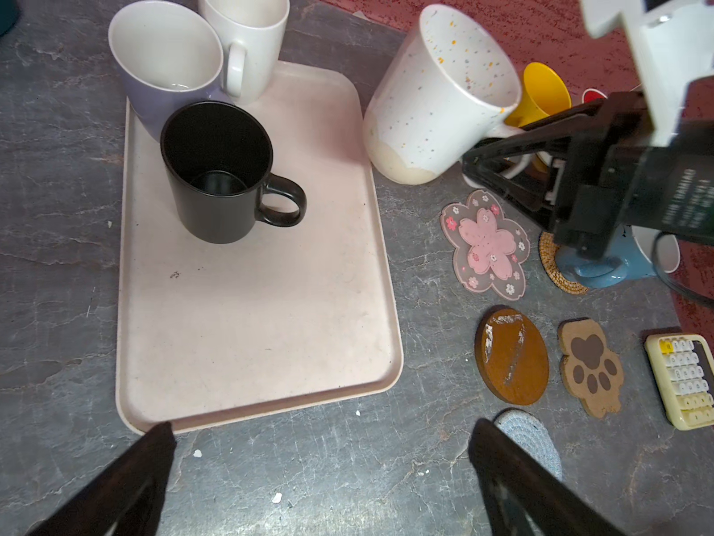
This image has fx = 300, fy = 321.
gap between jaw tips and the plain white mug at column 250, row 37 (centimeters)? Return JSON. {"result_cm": 30.6}
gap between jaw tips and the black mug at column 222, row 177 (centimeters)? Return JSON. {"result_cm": 28.5}
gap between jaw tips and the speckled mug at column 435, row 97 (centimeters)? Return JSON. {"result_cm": 20.1}
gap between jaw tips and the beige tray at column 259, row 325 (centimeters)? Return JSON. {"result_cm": 21.6}
